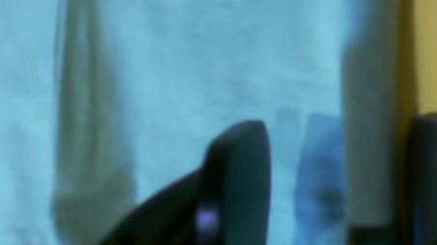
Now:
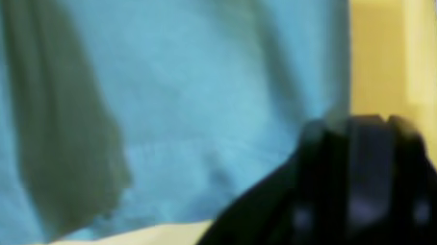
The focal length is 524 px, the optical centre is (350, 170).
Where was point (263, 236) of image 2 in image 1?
on the gripper
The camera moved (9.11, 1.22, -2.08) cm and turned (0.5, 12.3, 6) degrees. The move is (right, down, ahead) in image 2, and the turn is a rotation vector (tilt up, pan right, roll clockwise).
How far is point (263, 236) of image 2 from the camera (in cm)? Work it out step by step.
In image 1: it moves with the camera, so can't triangulate
Estimated depth ≈ 8.5 cm
